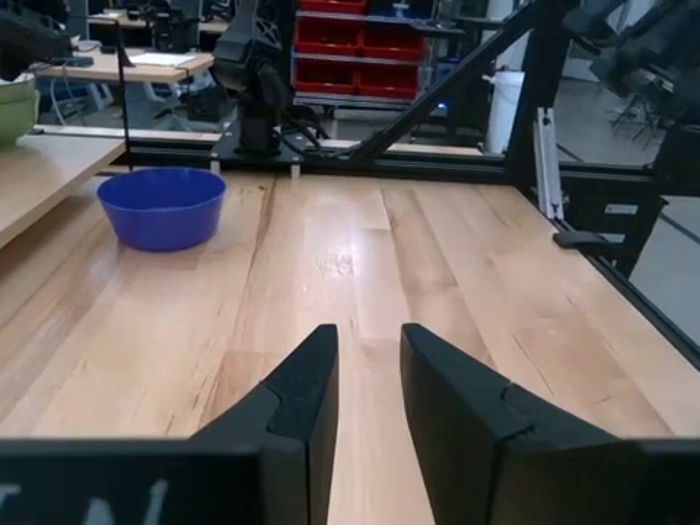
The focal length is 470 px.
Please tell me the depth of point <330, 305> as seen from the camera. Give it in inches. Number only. 15.1
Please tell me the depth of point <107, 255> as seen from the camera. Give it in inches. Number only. 16.5
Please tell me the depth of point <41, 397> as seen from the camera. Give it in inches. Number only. 10.6
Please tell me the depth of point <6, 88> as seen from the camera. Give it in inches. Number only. 18.9
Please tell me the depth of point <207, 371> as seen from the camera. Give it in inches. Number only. 11.9
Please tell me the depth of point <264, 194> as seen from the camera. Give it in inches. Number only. 22.7
